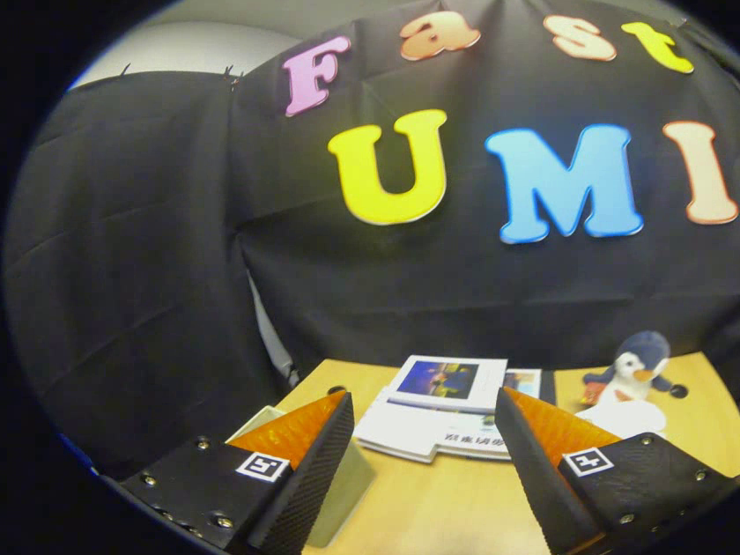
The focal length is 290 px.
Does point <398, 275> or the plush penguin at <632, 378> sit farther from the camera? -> Between point <398, 275> and the plush penguin at <632, 378>, the more distant from the lens is point <398, 275>.
